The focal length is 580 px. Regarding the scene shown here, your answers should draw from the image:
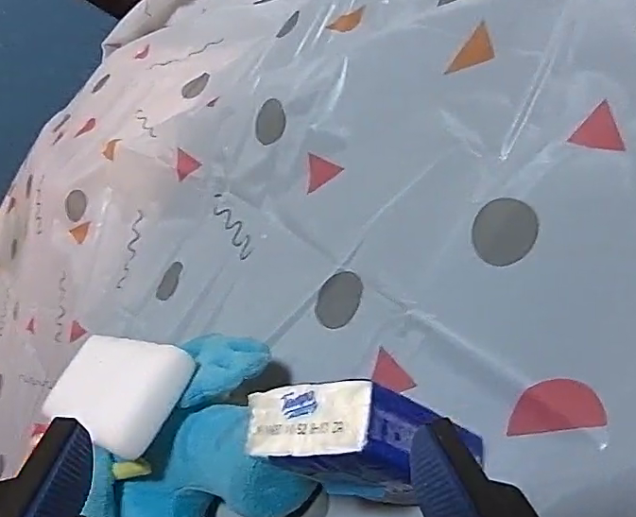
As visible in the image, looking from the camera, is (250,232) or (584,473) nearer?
(584,473)

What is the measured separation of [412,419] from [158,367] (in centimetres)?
13.0

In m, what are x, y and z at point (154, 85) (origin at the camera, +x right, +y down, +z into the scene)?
(-0.152, -0.165, 0.518)

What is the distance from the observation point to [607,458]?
168 millimetres

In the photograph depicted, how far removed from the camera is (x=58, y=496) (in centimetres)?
8.7

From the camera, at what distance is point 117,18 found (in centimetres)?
87.3

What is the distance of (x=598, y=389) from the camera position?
0.595ft

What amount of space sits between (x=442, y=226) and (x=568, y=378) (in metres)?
0.097

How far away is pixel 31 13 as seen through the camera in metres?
0.788

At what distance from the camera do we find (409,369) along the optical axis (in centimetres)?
24.4

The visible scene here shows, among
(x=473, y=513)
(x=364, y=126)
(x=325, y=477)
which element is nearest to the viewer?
(x=473, y=513)

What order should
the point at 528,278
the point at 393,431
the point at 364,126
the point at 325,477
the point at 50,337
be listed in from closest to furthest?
the point at 393,431 → the point at 325,477 → the point at 528,278 → the point at 364,126 → the point at 50,337

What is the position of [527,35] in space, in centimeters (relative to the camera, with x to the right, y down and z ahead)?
(11.0, -11.3, 26.8)

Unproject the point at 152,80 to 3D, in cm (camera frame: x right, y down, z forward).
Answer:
(-15.7, -17.4, 52.9)

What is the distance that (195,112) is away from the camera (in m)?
0.422

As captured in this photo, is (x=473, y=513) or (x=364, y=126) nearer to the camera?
(x=473, y=513)

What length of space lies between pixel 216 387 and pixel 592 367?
16.0 cm

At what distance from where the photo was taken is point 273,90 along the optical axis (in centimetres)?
37.4

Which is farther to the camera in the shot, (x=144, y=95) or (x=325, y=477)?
(x=144, y=95)

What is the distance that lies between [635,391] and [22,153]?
2.965 feet

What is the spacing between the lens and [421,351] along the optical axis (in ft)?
0.799

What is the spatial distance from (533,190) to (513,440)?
104mm

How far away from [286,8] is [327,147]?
8.04 inches
